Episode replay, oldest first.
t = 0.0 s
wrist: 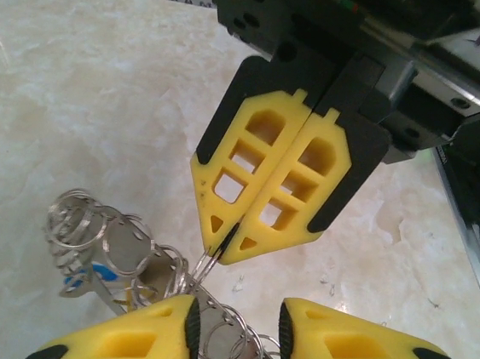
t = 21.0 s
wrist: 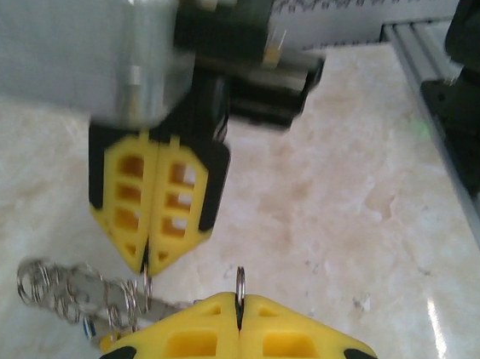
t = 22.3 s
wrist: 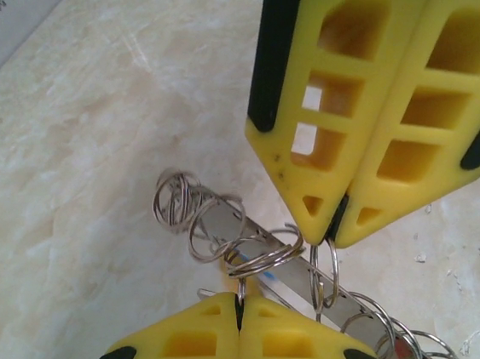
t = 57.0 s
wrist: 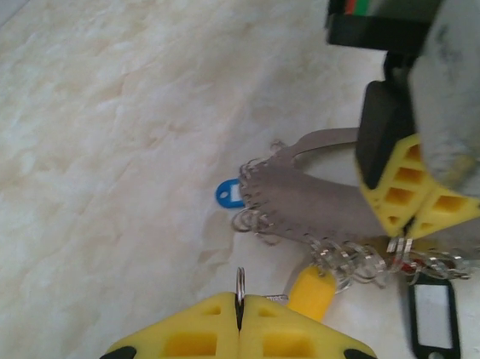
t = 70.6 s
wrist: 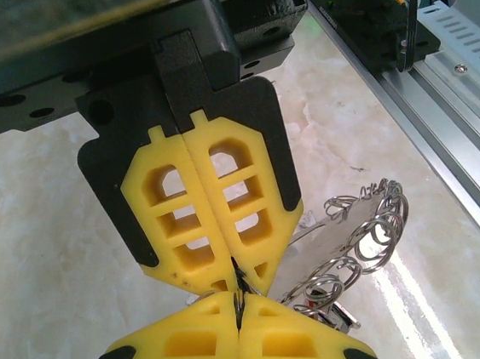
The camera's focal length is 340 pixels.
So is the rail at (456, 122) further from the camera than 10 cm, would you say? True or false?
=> true
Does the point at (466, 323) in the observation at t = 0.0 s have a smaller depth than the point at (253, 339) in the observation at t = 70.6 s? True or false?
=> false
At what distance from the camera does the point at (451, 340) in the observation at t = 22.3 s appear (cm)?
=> 18.7
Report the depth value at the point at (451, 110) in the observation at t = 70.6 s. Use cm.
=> 27.6
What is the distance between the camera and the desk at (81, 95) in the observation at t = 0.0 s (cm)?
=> 36.2
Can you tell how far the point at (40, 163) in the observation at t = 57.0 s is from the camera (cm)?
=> 30.0
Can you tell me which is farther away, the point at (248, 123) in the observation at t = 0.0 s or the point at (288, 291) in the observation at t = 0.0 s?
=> point at (288, 291) in the observation at t = 0.0 s
